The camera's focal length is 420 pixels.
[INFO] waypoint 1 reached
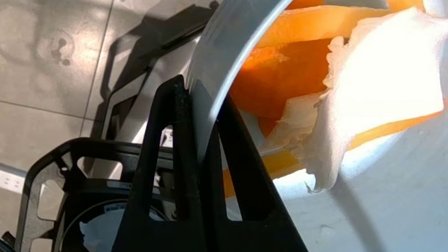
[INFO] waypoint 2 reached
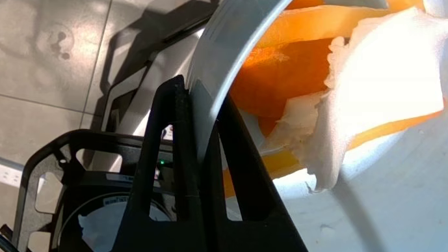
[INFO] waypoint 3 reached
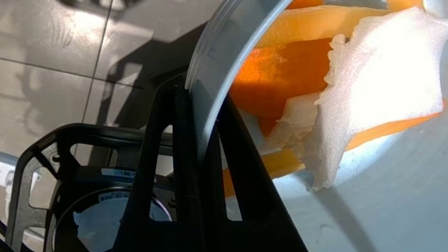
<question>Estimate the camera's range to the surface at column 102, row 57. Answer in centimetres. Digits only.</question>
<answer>77.0</answer>
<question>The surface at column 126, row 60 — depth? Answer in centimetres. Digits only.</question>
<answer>78.7</answer>
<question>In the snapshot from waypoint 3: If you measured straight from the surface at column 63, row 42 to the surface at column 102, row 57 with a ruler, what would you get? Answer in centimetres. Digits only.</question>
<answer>7.5</answer>
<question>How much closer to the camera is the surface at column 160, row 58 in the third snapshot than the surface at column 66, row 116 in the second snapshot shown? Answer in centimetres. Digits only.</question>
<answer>30.9</answer>
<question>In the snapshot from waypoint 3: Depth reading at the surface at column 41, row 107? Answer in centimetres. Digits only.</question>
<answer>77.9</answer>
